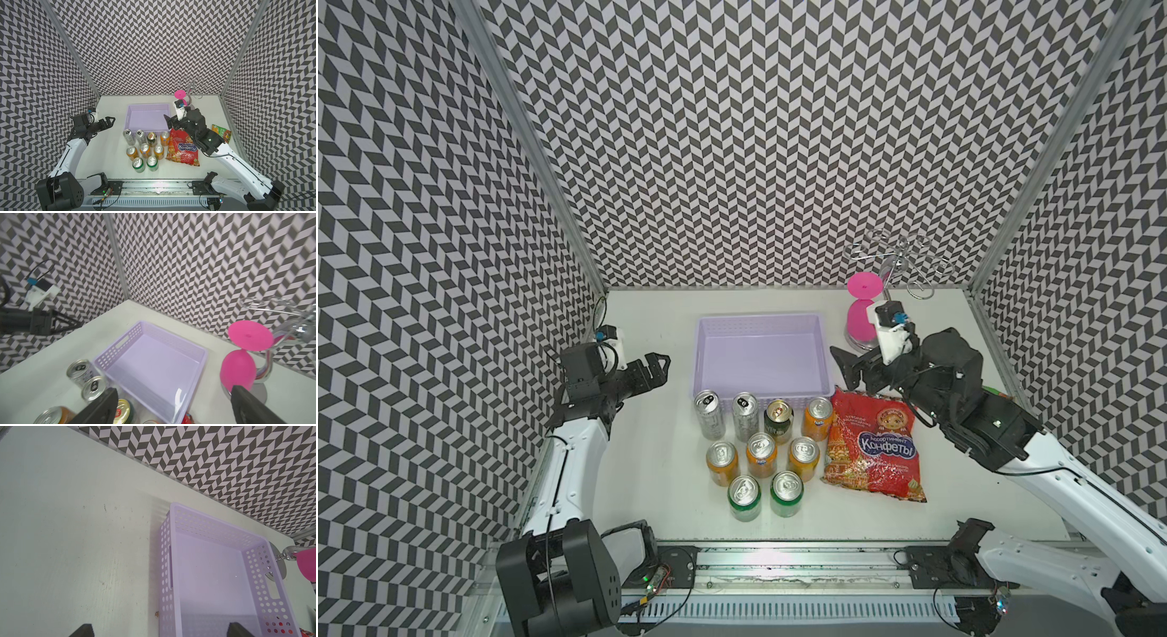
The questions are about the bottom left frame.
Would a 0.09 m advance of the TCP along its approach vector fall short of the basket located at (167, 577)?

Yes.

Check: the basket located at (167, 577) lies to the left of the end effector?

No.

